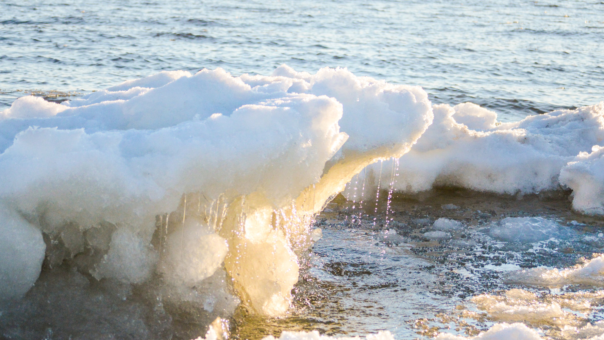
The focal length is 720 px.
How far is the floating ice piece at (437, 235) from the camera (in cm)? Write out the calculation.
Endpoints: (423, 235), (451, 235)
Real span ≈ 25.8 cm
Apparent span = 451 − 423 = 28 px
Distance from the camera = focal length × real span / apparent span = 720 × 25.8 / 28 = 663.4 cm
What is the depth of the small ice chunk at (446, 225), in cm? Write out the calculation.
Endpoints: (433, 223), (463, 227)
Real span ≈ 28.7 cm
Apparent span = √((463 − 433)² + (227 − 223)²) = 30 px
Distance from the camera = focal length × real span / apparent span = 720 × 28.7 / 30 = 688.8 cm
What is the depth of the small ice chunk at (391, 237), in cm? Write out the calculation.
Endpoints: (380, 235), (406, 238)
Real span ≈ 23.7 cm
Apparent span = √((406 − 380)² + (238 − 235)²) = 26 px
Distance from the camera = focal length × real span / apparent span = 720 × 23.7 / 26 = 656.3 cm
